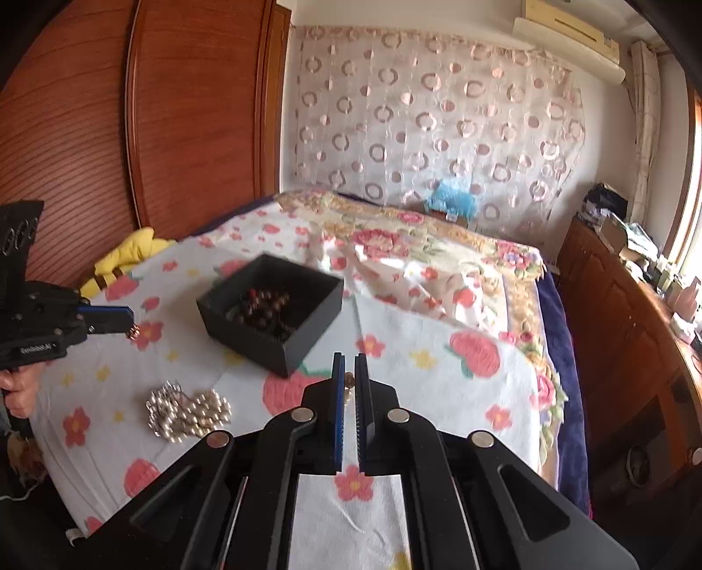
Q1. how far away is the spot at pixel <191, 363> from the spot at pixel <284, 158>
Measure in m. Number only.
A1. 2.315

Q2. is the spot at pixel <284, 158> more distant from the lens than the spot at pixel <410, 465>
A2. yes

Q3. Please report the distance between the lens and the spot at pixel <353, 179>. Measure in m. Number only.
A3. 2.053

